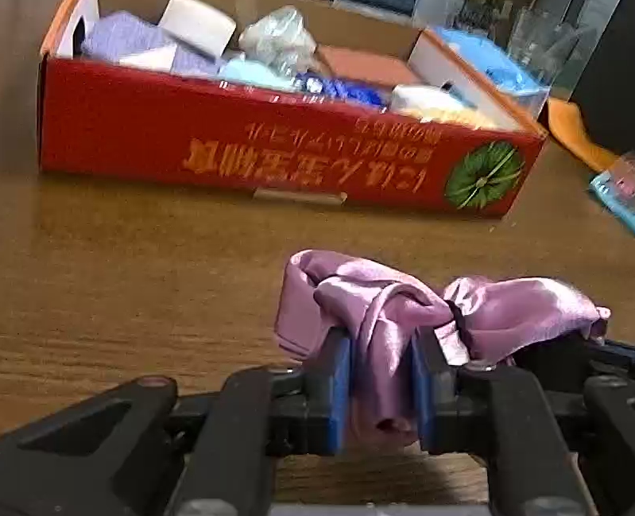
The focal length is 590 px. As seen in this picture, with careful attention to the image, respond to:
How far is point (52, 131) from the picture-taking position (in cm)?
28.9

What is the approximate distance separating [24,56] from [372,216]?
0.977ft

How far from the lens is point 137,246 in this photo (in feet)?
0.934

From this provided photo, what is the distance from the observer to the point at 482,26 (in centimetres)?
350.6

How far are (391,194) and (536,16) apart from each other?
0.422 meters

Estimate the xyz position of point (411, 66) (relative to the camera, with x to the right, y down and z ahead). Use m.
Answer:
(0.088, -0.182, 0.541)

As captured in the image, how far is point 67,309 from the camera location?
9.47 inches

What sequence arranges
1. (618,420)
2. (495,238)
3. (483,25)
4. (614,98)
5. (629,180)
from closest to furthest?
(618,420)
(495,238)
(629,180)
(614,98)
(483,25)

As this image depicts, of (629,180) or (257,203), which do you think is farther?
(629,180)

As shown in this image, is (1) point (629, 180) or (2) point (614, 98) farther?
(2) point (614, 98)

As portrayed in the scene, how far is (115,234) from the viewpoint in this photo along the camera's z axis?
287 millimetres

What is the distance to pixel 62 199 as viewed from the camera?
11.61 inches

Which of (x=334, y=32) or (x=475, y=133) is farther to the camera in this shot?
(x=334, y=32)

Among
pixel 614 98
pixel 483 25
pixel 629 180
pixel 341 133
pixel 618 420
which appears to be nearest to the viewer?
pixel 618 420

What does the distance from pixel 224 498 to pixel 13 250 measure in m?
0.231

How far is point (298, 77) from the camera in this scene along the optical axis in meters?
0.449

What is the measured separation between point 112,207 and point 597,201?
411 millimetres

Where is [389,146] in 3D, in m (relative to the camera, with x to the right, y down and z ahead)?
(0.042, -0.066, 0.345)

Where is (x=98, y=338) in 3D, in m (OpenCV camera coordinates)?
(-0.091, 0.034, 0.235)

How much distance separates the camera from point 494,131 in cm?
35.8

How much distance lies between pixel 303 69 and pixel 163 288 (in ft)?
0.897

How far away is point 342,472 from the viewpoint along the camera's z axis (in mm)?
217

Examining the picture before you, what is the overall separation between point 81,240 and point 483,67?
419 millimetres
